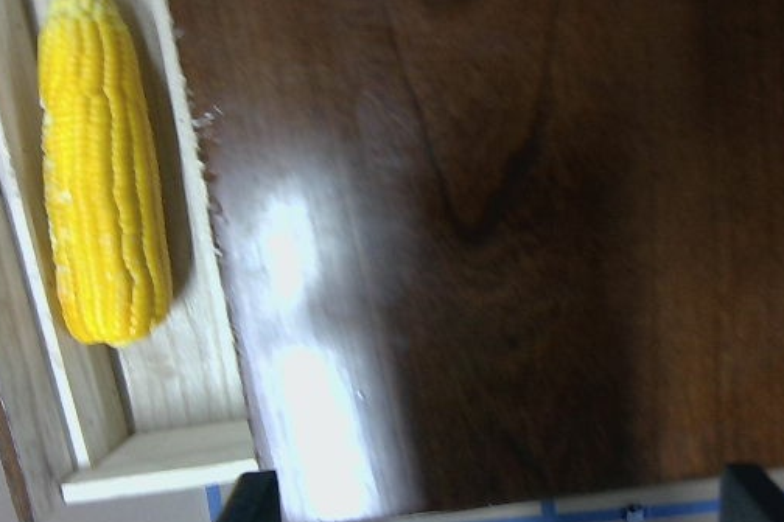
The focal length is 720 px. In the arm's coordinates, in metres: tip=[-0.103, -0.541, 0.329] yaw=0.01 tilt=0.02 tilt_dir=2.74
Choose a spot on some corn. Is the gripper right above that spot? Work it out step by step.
Corn: at (100, 160)
Going straight down, the gripper lands at: (476, 335)
Offset right in the picture ≈ -0.163 m
Offset up in the picture ≈ 0.073 m
Picture right, in the arm's axes = (cos(yaw), sin(yaw)) = (cos(0.01), sin(0.01)) = (1.000, 0.010)
Picture up, in the arm's axes = (-sin(yaw), cos(yaw)) = (-0.010, 1.000)
Move = offset right * picture right + offset up * picture up = -0.163 * (1.000, 0.010) + 0.073 * (-0.010, 1.000) = (-0.164, 0.071) m
Goal = tip + move = (-0.103, -0.541) + (-0.164, 0.071) = (-0.267, -0.470) m
Distance to move = sqrt((-0.164)^2 + 0.071^2) = 0.179 m
Lined up (within 0.02 m)? 0.179 >= 0.02, so no
